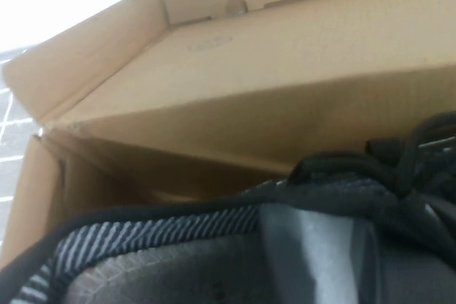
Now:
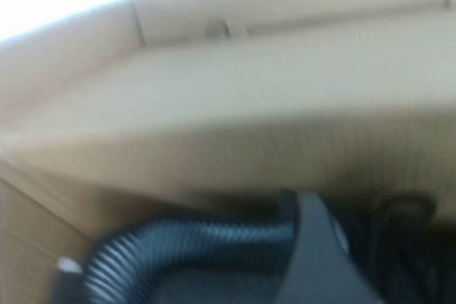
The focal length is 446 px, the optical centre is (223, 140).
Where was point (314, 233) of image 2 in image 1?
on the gripper
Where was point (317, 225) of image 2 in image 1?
on the gripper
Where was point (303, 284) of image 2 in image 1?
on the gripper
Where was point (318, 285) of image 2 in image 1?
on the gripper
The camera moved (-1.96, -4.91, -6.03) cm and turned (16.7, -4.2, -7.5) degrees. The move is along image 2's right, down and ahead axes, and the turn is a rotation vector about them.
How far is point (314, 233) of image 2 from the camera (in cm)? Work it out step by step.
Same point in image 1: it moves with the camera, so can't triangulate
Depth ~ 8.7 cm
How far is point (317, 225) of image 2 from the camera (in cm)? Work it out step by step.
Same point in image 1: it moves with the camera, so can't triangulate
Depth ~ 9.1 cm
